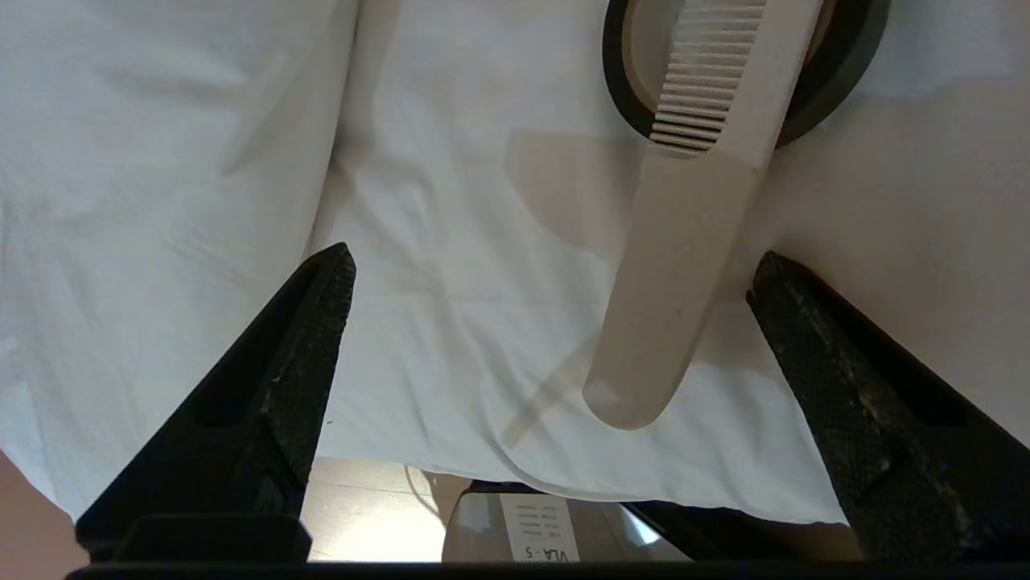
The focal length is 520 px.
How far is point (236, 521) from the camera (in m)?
0.06
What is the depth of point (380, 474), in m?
1.25
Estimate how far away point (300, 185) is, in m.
0.20
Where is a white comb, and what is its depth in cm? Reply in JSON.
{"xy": [738, 37], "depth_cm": 10.7}
